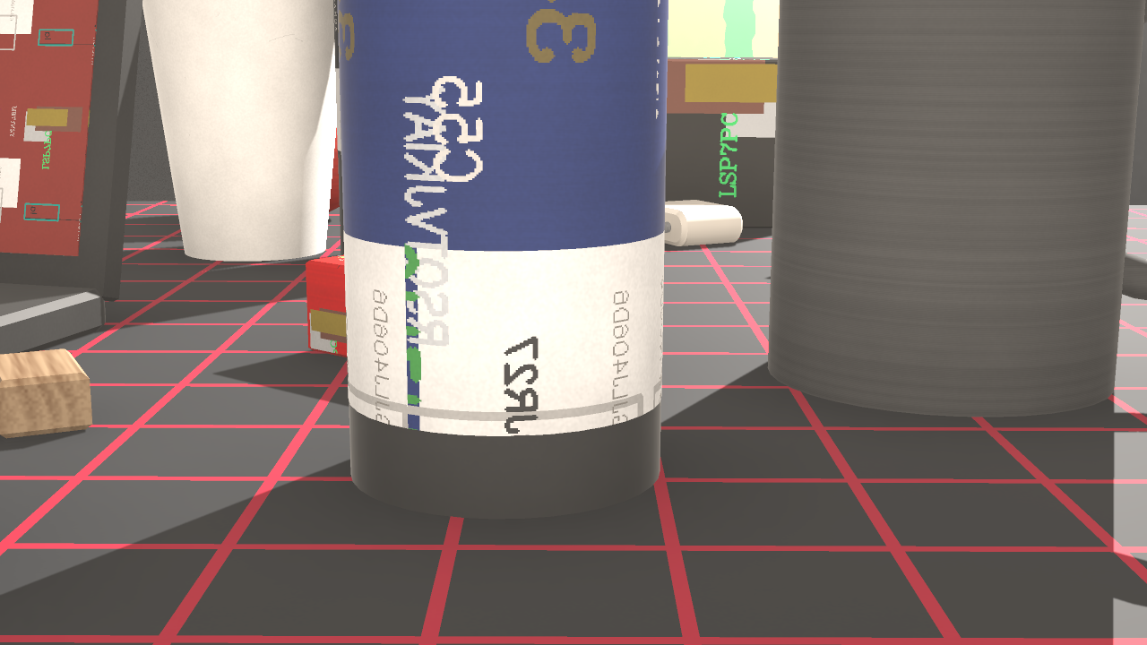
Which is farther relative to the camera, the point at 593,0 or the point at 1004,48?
the point at 1004,48

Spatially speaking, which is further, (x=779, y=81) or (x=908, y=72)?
(x=779, y=81)

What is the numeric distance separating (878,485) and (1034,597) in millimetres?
55

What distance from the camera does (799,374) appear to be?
0.339 meters

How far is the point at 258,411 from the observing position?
0.319 m

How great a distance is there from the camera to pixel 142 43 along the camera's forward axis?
7.671ft

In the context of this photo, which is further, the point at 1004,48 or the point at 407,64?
the point at 1004,48

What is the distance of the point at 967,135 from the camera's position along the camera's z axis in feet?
1.002

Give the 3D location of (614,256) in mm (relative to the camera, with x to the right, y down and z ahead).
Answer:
(7, -11, 247)

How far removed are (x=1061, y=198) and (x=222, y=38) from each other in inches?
12.19

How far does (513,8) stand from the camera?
23.2 centimetres

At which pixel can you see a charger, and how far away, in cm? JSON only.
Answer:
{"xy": [701, 223], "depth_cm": 56.8}

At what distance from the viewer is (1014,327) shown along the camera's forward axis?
1.029 ft

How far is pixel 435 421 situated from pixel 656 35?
78 mm

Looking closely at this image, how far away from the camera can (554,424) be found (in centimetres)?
24.7

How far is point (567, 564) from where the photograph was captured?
0.747ft

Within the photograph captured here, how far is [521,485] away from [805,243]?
11.5 centimetres

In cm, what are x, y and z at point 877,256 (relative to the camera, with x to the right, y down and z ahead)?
(6.8, -1.5, 31.7)
